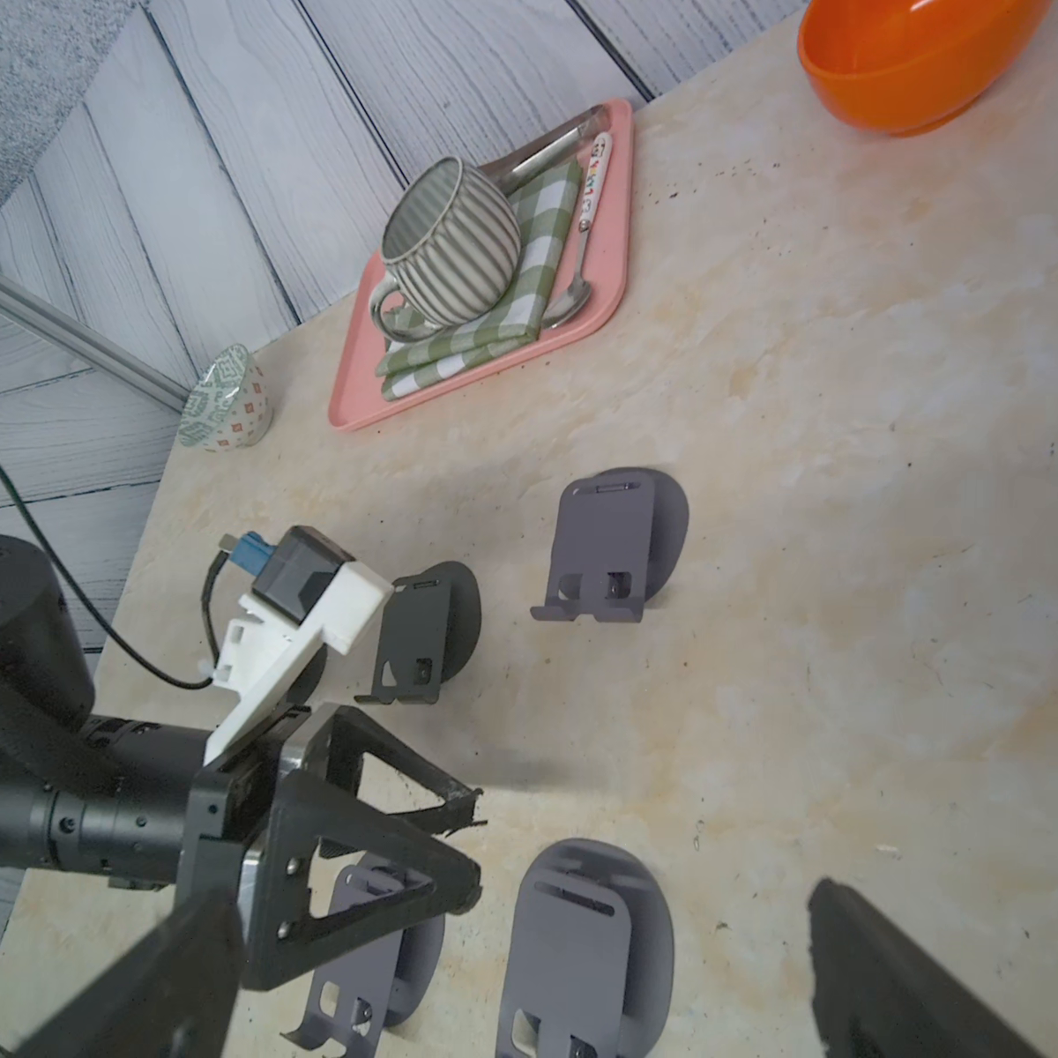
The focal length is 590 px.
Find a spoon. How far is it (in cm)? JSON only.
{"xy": [564, 306], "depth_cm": 41.3}
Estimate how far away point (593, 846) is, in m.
0.284
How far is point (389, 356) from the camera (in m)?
0.506
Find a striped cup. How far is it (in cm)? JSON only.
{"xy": [452, 233], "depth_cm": 40.7}
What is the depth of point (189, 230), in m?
0.630
